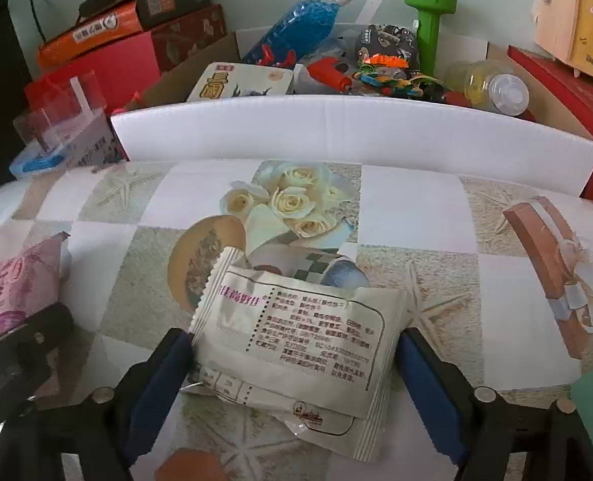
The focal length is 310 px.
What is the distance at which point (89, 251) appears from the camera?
0.525 feet

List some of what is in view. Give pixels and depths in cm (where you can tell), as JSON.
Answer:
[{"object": "mint-green box", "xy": [588, 390]}, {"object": "blue bottle", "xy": [300, 21], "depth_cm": 33.4}, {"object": "cream snack packet", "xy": [300, 340], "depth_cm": 10.4}, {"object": "white board", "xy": [356, 133], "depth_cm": 19.7}]

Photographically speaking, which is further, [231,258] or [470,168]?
[470,168]

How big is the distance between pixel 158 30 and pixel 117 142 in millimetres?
172

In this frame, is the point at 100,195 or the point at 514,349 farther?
the point at 100,195

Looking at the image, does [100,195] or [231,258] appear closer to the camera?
[231,258]

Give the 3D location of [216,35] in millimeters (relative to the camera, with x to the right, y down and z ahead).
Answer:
(-123, -325, 405)

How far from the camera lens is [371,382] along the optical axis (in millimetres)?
100

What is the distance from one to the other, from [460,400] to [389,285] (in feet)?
0.233

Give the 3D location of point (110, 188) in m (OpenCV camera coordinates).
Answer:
(-0.131, -0.038, 0.191)

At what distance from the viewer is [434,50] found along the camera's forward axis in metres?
0.347

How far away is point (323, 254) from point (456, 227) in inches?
2.82

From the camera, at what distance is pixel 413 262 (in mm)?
138

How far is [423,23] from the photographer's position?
324 mm

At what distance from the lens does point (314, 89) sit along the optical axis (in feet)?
1.064

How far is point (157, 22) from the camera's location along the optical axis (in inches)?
11.47

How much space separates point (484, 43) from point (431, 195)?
15.65 inches

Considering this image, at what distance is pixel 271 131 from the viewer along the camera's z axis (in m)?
0.209
